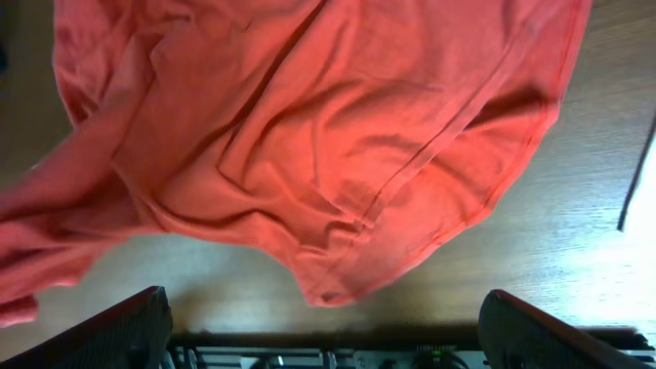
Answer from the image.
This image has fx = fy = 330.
Input: Of pixel (140, 161) and pixel (516, 60), which lies nearer to the camera?
Output: pixel (516, 60)
Input: Is pixel (627, 18) nearer the camera than pixel (188, 23), or is it the reverse?
Output: The nearer one is pixel (627, 18).
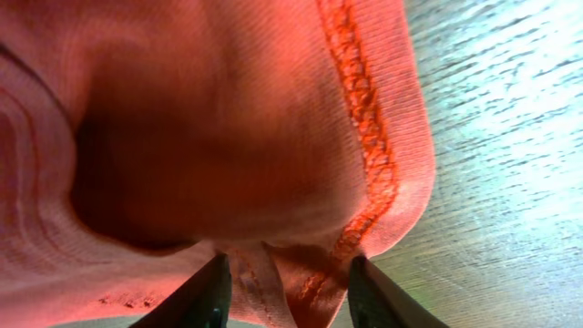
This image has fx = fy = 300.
Input: Of pixel (539, 264) and pixel (312, 200), which lies nearer to the camera?
Output: pixel (312, 200)
Input: Is pixel (176, 227) nearer the camera than pixel (363, 89), or is it the reverse?
Output: The nearer one is pixel (363, 89).
